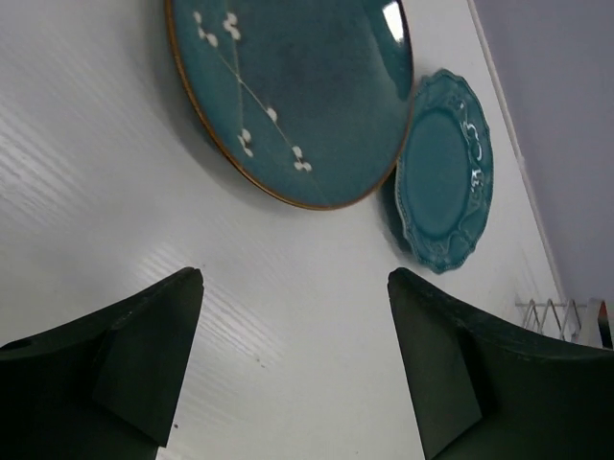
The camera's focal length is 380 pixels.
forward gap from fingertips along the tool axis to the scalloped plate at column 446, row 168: 0.232 m.
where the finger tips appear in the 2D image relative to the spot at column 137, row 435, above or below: Above.
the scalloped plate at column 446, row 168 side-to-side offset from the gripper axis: Right: 0.156 m.
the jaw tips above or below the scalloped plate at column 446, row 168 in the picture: Below.
